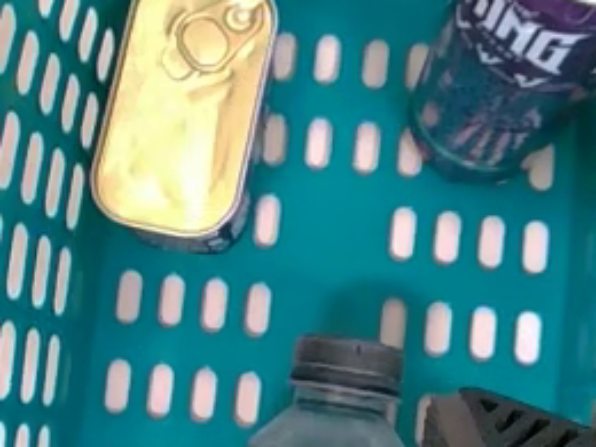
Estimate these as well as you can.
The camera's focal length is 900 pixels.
Can you tell how far the surface at x=115, y=10 is from the camera? Use cm.

37.2 cm

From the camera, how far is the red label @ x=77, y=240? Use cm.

The camera can't see the red label from here.

Say how far the surface at x=555, y=310 is from the surface at x=455, y=299. Use cm.

4.0 cm

Depth estimate for the basket floor @ x=154, y=381, please. Use cm.

36.4 cm

